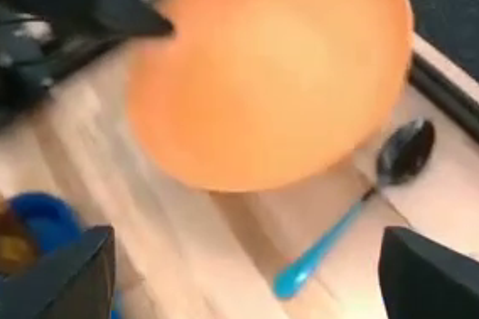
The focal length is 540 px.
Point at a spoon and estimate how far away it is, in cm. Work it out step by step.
Position in the image: (407, 147)
Endpoints: (273, 285), (433, 125)
Size in pixels = sqrt((433 - 273)^2 + (285 - 125)^2) = 226 px
Real size: about 20.0 cm
Depth = focal length * real size / size in pixels = 540 * 20.0 / 226 = 47.8 cm
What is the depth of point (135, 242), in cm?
53.8
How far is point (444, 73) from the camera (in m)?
0.52
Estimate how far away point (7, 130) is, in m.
0.67
